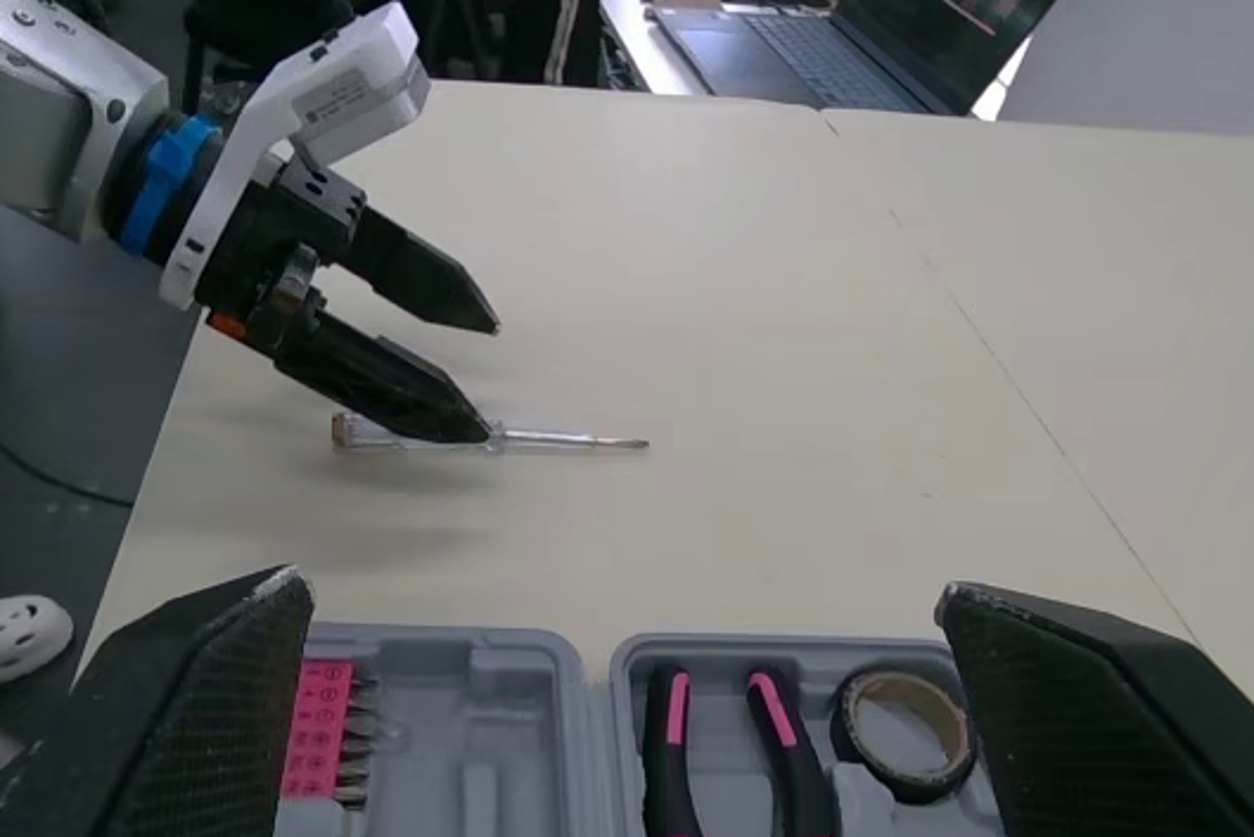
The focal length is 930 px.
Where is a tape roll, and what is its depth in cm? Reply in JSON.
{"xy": [887, 691], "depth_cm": 29.0}
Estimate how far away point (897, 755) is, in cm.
27.6
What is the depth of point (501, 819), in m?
0.251
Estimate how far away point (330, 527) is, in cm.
33.5
